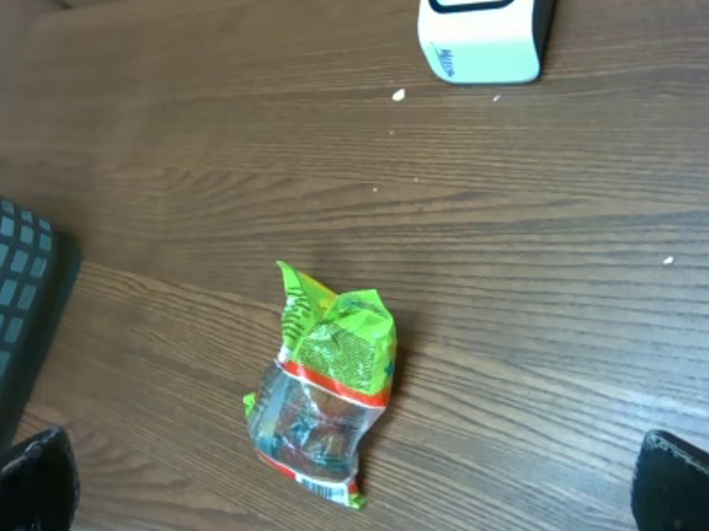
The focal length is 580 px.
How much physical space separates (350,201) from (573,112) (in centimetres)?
19.0

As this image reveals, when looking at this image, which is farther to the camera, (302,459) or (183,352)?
(183,352)

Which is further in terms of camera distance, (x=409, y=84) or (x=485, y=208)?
(x=409, y=84)

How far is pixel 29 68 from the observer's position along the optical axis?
2.938 ft

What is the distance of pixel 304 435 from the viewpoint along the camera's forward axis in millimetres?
407

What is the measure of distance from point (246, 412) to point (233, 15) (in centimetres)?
45.6

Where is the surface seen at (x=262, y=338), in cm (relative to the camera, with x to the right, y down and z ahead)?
(-8.1, 6.3, 50.4)

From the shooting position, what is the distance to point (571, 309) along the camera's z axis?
0.381 m

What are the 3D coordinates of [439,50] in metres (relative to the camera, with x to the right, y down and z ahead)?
(0.066, -0.167, 0.442)

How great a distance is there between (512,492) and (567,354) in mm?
95

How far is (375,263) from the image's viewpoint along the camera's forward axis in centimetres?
46.8

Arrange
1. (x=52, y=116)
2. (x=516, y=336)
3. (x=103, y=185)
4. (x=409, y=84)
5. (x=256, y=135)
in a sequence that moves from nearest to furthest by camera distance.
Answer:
(x=516, y=336)
(x=409, y=84)
(x=256, y=135)
(x=103, y=185)
(x=52, y=116)

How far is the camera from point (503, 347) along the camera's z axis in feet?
1.302

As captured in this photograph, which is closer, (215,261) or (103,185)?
(215,261)

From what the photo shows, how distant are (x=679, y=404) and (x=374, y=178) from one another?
0.920 feet

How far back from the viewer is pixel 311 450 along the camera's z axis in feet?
1.328

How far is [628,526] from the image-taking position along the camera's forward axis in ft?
1.089

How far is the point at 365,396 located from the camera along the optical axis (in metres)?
0.401

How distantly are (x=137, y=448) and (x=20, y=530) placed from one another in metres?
0.504

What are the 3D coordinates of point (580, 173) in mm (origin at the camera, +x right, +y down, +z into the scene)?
(159, -65, 404)

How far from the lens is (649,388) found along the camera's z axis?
0.346m

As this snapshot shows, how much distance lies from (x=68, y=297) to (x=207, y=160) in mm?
236

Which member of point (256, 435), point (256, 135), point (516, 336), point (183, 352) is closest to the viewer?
point (516, 336)
